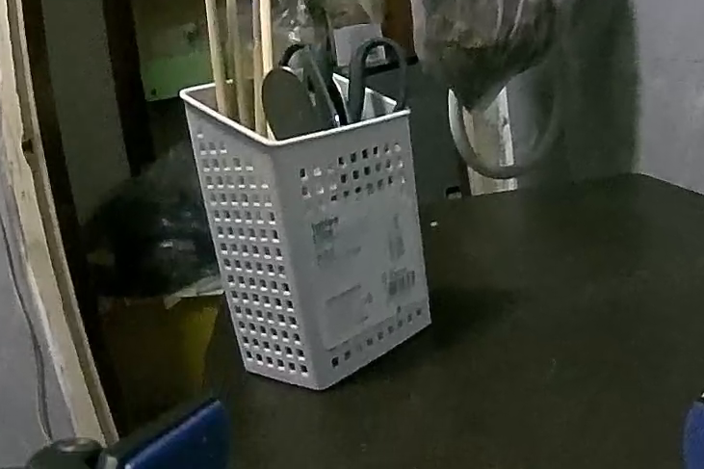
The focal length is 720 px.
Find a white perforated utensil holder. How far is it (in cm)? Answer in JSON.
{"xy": [315, 220], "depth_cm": 37.8}
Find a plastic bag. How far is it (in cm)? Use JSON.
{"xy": [149, 233], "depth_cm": 186.0}
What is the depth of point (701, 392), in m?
0.34
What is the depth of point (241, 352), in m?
0.46
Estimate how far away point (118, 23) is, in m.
2.02
